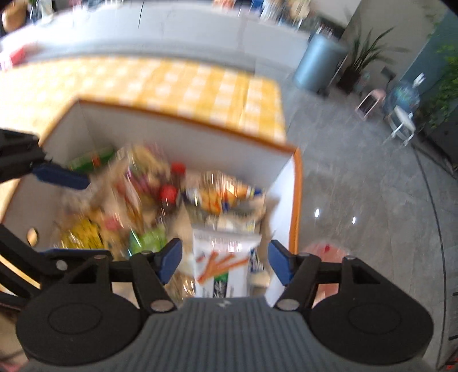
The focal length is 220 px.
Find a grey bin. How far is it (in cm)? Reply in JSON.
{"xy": [323, 56], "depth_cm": 101.0}
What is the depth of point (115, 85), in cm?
38.2
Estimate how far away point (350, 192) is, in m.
0.929
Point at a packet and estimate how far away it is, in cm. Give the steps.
Location: (221, 255)
Endpoints: (194, 262), (249, 267)
Span in the image = sqrt((249 - 194)^2 + (267 - 262)^2) = 55 px
Real span: about 5.3 cm
Depth = focal length * real span / span in the image = 220 * 5.3 / 55 = 21.2 cm
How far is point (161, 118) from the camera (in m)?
0.229
